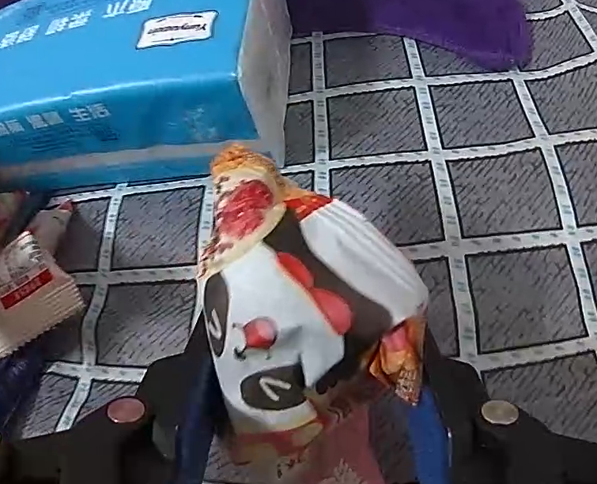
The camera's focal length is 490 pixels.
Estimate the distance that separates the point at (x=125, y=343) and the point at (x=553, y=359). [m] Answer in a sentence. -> My estimate is 0.139 metres.
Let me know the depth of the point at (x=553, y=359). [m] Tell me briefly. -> Close to 0.129 metres.
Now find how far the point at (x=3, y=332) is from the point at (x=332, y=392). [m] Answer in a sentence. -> I get 0.121 metres.
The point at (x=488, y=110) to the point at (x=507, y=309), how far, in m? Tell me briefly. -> Roughly 0.083 metres.
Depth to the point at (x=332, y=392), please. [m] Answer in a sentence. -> The depth is 0.091 metres.
